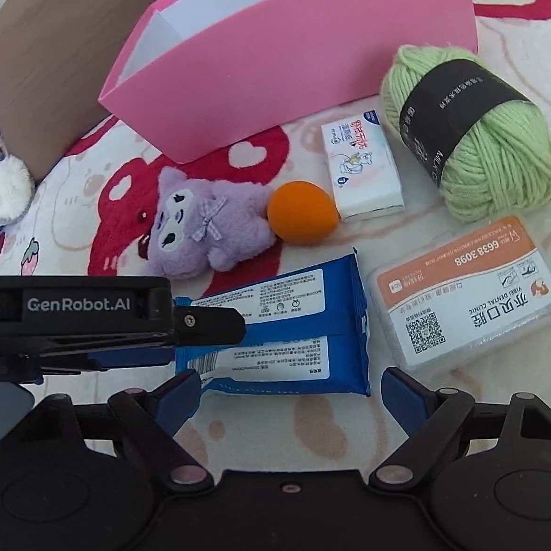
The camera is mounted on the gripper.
In a coordinate system for this image where y increases upward, would the purple plush toy get a lower y value than the blue wipes packet at (305, 339)? -> no
Viewing this image upside down (turned, not mirrored), which side of the blue wipes packet at (305, 339) is the purple plush toy on, left or right? -> right
Assuming the lens faces north, is the blue wipes packet at (305, 339) east or west of the purple plush toy? -> east
